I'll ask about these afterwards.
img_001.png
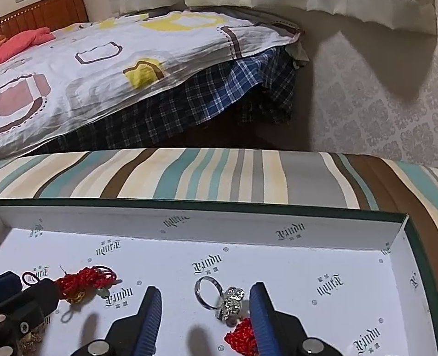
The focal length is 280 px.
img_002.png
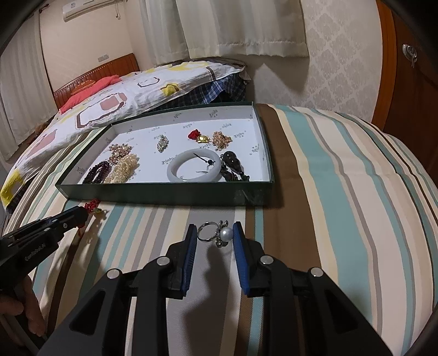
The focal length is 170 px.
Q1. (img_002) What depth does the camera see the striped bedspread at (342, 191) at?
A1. The depth at the striped bedspread at (342, 191) is 156mm.

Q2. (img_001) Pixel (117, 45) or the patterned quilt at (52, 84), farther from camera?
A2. Of the pair pixel (117, 45) and the patterned quilt at (52, 84), the one farther out is pixel (117, 45).

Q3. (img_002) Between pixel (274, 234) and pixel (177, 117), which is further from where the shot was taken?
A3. Of pixel (177, 117) and pixel (274, 234), the one with the larger depth is pixel (177, 117).

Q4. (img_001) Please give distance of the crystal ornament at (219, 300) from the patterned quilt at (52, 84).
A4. The Euclidean distance from the crystal ornament at (219, 300) to the patterned quilt at (52, 84) measures 582mm.

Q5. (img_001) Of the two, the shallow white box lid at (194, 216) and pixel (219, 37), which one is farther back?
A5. Of the shallow white box lid at (194, 216) and pixel (219, 37), the more remote from the camera is pixel (219, 37).

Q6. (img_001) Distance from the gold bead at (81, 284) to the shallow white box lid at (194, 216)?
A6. The shallow white box lid at (194, 216) and the gold bead at (81, 284) are 84mm apart.

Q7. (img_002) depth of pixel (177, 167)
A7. The distance from the camera to pixel (177, 167) is 219mm.

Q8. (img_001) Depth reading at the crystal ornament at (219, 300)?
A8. Seen from the camera, the crystal ornament at (219, 300) lies at a depth of 148mm.

